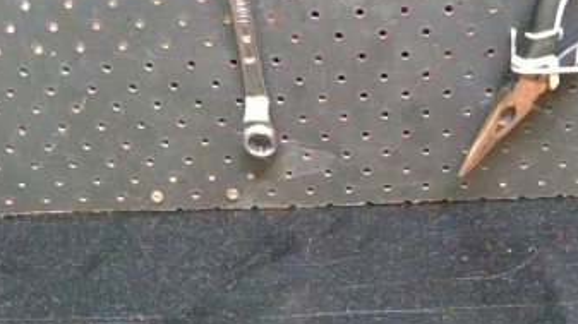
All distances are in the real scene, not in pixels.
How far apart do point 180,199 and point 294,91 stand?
113mm

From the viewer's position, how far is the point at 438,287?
1.003 ft

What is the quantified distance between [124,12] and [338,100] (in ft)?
0.446

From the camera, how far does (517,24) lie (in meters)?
0.311

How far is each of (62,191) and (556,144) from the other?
0.333 m

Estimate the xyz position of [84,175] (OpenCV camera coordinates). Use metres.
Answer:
(-0.135, 0.009, 0.394)

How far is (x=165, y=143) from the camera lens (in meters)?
0.377

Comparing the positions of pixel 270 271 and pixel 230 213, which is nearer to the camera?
pixel 270 271

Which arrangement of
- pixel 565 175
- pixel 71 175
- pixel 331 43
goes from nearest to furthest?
pixel 331 43 < pixel 565 175 < pixel 71 175

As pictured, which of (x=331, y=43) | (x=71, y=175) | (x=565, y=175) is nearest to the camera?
(x=331, y=43)

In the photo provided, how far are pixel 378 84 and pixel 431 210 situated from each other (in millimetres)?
94

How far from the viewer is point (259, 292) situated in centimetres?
32.2

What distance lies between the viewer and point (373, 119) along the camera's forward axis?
13.77 inches

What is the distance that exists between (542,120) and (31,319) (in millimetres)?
322

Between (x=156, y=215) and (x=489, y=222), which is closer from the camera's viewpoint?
(x=489, y=222)

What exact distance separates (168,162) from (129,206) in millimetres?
48

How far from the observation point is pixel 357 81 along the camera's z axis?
13.36 inches

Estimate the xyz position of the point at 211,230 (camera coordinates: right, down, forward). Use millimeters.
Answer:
(-49, 45, 377)

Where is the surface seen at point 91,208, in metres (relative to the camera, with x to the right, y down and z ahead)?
(-0.134, 0.032, 0.406)

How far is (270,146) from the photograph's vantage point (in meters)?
0.353

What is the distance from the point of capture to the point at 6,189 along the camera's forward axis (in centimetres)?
40.7

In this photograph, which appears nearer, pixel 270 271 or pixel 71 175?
pixel 270 271

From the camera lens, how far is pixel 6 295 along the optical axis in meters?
0.347
